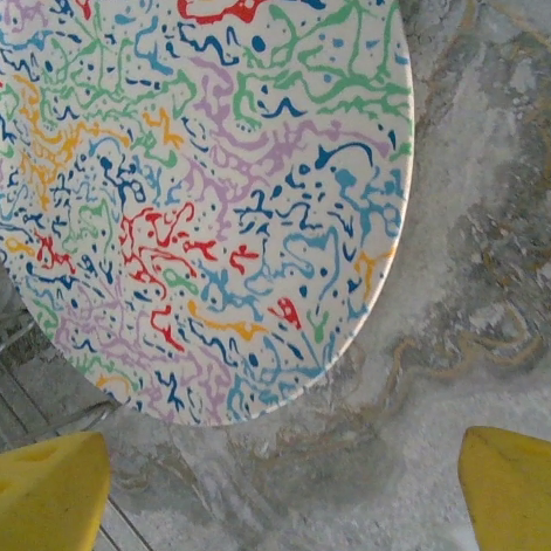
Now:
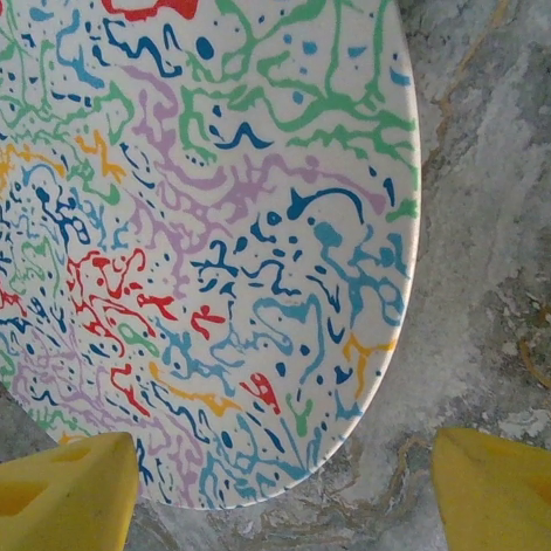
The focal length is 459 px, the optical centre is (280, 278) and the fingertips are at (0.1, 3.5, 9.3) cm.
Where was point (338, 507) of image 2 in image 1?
[344, 412]
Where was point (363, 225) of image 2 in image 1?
[372, 167]
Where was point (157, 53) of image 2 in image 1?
[220, 47]
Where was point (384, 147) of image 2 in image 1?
[389, 109]
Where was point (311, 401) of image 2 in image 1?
[328, 312]
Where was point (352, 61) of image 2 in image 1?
[368, 50]
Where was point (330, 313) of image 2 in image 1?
[345, 238]
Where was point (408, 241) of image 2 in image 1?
[405, 172]
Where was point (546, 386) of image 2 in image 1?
[502, 284]
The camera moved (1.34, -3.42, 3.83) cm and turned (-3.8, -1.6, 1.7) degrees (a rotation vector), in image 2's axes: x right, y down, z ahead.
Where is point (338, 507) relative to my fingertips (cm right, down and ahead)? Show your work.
Match in image 1: (344, 412)
Lens distortion: small
With the camera's turn undone = (344, 412) rotated by (3.8, 1.6, -1.7) degrees = (359, 378)
Parallax in y = 378 - 507 = -129 px
Pixels from centre = 378 - 278 = 100 px
Depth = (focal length * move down - pixels from centre * move ahead) / parallax = (459 * (-3.42) - 100 * 3.83) / (-129) = (-1569.78 - 383) / (-129) = -1952.78 / (-129) = 15.1 cm
Right of the camera = (x - centre x) * depth / focal length = (338 - 280) * 15.1 / 459 = 1.9 cm
Down from the camera = (y - centre y) * depth / focal length = (507 - 278) * 15.1 / 459 = 7.5 cm
From the fingertips = (right, down, depth) - fingertips = (1.9, 7.5, 15.1) - (0.1, 3.5, 9.3) = (1.8, 4.0, 5.8) cm
Between the fingers? no
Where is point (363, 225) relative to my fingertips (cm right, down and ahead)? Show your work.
Match in image 1: (372, 167)
Lens distortion: small
With the camera's turn undone = (372, 167) rotated by (3.8, 1.6, -1.7) degrees = (383, 130)
Parallax in y = 130 - 225 = -95 px
Pixels from centre = 130 - 278 = -148 px
Depth = (focal length * move down - pixels from centre * move ahead) / parallax = (459 * (-3.42) - (-148) * 3.83) / (-95) = (-1569.78 - (-566.84)) / (-95) = -1002.94 / (-95) = 10.6 cm
Right of the camera = (x - centre x) * depth / focal length = (363 - 280) * 10.6 / 459 = 1.9 cm
Down from the camera = (y - centre y) * depth / focal length = (225 - 278) * 10.6 / 459 = -1.2 cm
From the fingertips = (right, down, depth) - fingertips = (1.9, -1.2, 10.6) - (0.1, 3.5, 9.3) = (1.8, -4.7, 1.3) cm
Between the fingers? no
